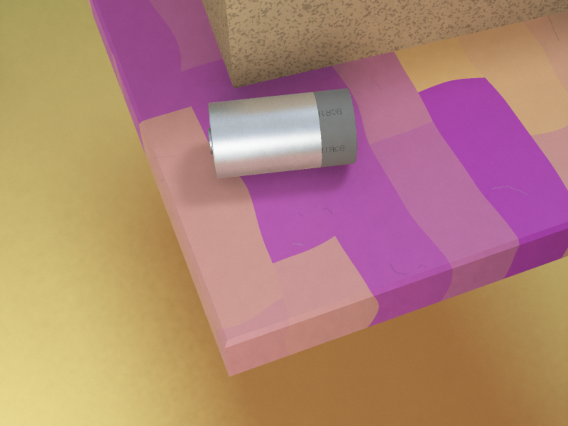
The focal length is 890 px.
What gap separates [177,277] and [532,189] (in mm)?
918

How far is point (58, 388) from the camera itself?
1.168 metres

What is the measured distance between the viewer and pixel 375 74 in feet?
1.411

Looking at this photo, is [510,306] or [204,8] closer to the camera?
[204,8]

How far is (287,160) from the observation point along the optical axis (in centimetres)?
37.8

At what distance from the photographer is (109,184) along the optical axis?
1362 millimetres

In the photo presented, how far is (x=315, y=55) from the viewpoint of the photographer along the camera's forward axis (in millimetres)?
425

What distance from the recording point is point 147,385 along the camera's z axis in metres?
1.168

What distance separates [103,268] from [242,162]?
36.87 inches

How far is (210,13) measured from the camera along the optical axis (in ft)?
1.451

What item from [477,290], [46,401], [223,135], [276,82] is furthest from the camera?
[477,290]

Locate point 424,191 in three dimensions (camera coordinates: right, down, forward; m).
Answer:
(0.062, -0.009, 0.389)

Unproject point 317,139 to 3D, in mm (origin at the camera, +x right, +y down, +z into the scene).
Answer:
(14, -31, 373)

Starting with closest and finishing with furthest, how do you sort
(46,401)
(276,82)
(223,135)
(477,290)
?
(223,135) → (276,82) → (46,401) → (477,290)

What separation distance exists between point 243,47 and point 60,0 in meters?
1.298

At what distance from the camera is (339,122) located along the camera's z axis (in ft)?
1.224

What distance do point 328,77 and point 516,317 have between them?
0.865 m

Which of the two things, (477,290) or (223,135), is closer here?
(223,135)

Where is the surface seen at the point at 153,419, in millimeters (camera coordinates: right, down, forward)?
(-167, 265, 1140)

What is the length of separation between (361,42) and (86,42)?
1.197 meters

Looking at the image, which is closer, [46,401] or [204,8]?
[204,8]

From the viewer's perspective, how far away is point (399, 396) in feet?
3.780

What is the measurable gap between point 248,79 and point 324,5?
0.170 ft
